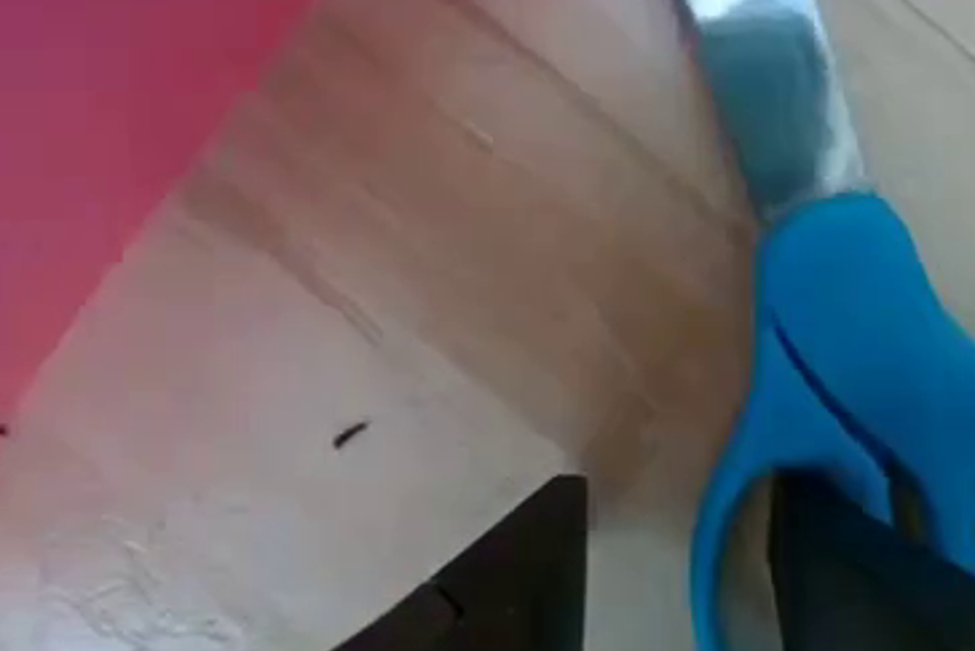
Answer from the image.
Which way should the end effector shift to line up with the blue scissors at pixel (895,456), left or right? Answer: right
